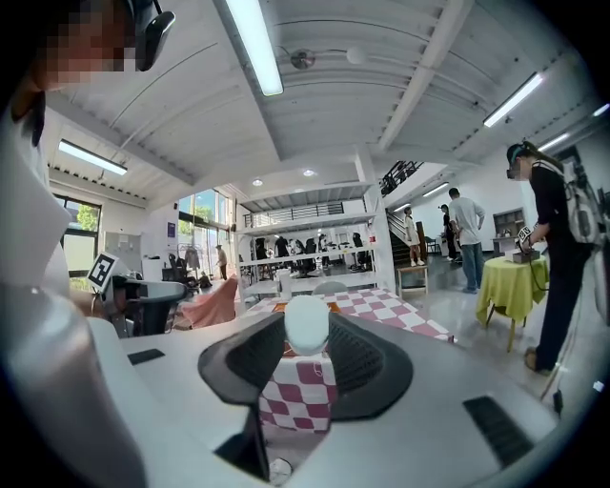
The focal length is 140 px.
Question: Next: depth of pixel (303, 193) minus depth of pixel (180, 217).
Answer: Approximately -2.31m.

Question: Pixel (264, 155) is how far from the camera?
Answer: Approximately 2.44m.

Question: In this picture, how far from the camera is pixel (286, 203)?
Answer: Approximately 2.25m.

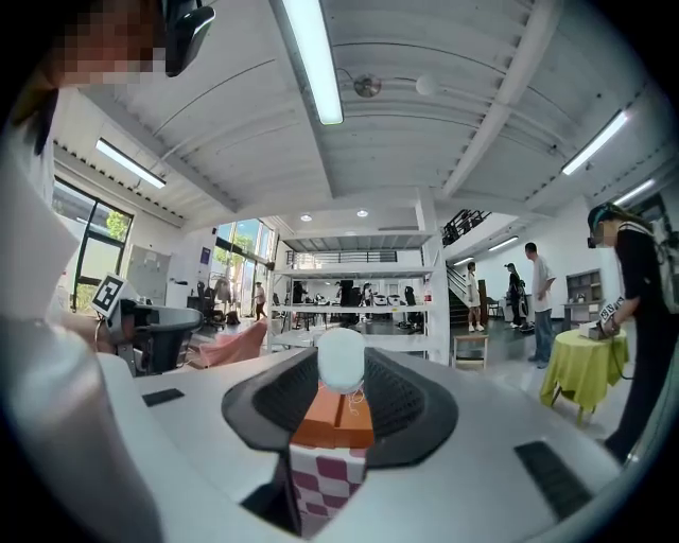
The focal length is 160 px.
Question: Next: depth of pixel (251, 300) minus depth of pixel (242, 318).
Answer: Approximately 0.92m.

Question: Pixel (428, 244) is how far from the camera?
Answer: Approximately 2.09m.

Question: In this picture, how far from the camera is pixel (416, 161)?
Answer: Approximately 1.88m.

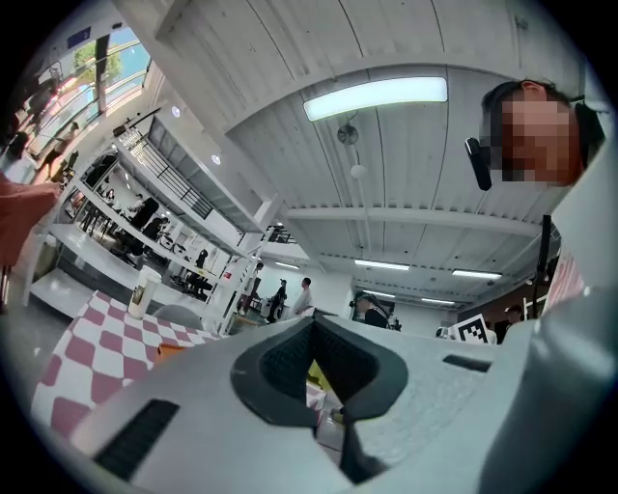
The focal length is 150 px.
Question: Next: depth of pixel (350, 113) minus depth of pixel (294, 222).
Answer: Approximately -2.18m.

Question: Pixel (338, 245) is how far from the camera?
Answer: Approximately 3.89m.

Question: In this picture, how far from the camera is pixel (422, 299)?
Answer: Approximately 4.39m.

